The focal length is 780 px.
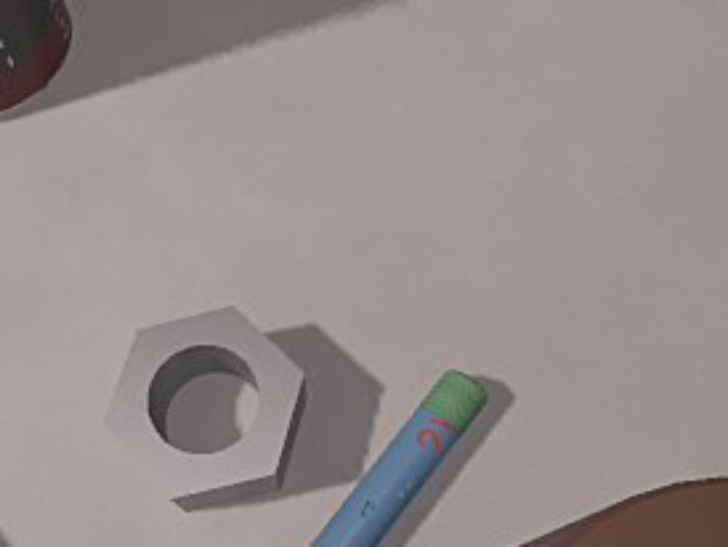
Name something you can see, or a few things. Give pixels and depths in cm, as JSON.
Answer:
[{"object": "pen", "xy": [352, 535], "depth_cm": 16.1}, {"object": "nut", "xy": [184, 362], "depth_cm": 17.2}]

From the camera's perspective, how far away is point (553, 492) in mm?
177

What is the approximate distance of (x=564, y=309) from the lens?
195 mm

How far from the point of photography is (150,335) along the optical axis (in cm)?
16.7

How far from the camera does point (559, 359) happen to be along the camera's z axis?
0.624 ft

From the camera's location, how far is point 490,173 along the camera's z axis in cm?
21.0
